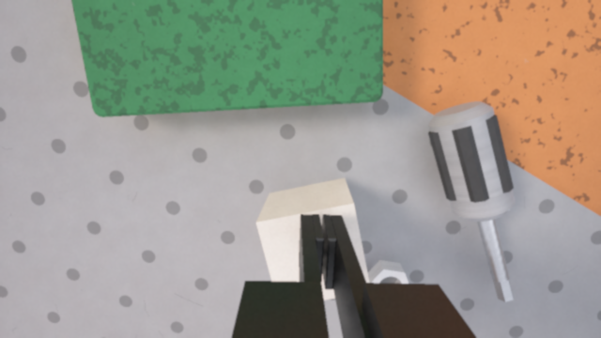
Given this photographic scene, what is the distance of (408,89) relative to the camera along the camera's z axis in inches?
5.19

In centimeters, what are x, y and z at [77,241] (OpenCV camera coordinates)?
(-10.5, 3.4, 15.2)

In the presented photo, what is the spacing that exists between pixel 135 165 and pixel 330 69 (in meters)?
0.10

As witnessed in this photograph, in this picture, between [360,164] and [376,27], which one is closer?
[376,27]

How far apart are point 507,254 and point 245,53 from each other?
0.460ft

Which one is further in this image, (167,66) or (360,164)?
(360,164)

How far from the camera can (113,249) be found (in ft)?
0.50

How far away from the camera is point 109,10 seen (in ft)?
0.35

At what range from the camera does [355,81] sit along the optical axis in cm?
10.7

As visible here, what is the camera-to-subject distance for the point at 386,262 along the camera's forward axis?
146 mm

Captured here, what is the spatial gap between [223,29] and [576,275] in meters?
0.18

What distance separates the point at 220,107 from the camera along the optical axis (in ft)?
0.36

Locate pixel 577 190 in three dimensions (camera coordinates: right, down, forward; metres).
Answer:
(0.119, 0.009, 0.138)

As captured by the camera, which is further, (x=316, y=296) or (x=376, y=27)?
(x=376, y=27)

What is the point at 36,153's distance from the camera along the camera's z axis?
0.14m

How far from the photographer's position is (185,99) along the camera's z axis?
11.1cm

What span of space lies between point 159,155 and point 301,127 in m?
0.06
